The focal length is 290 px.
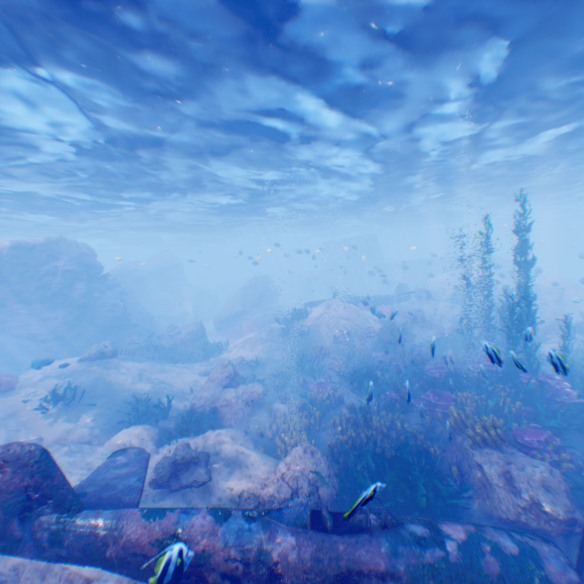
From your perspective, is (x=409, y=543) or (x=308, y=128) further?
(x=308, y=128)

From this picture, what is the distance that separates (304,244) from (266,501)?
225 ft

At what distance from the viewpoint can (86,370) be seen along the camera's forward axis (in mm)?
14688

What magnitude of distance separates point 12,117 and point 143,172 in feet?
22.1

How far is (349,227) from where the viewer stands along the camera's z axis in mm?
48281

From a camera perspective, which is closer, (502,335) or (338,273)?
(502,335)

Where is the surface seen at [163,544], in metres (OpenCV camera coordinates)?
(-2.21, 4.35, 5.04)

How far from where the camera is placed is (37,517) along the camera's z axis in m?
5.14

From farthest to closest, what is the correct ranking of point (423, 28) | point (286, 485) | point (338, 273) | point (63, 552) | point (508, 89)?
point (338, 273), point (508, 89), point (423, 28), point (286, 485), point (63, 552)

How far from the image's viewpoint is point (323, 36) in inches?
320

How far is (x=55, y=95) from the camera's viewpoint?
979 cm

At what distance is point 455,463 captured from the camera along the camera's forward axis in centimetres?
815

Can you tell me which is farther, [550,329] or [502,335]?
[550,329]

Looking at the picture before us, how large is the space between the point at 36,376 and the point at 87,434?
5.76 metres

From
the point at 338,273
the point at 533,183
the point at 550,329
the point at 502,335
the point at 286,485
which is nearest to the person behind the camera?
the point at 286,485

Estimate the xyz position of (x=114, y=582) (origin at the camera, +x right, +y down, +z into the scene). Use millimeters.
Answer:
(-3227, 5284, 5309)

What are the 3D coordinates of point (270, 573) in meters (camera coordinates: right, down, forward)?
(-0.36, 4.72, 4.89)

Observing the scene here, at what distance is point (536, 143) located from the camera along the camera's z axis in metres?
17.2

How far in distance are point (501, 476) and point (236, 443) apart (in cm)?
741

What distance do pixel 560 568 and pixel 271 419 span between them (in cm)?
893

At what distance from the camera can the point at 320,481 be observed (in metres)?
7.52

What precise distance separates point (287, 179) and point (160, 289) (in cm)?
3077

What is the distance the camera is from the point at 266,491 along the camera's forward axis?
686cm
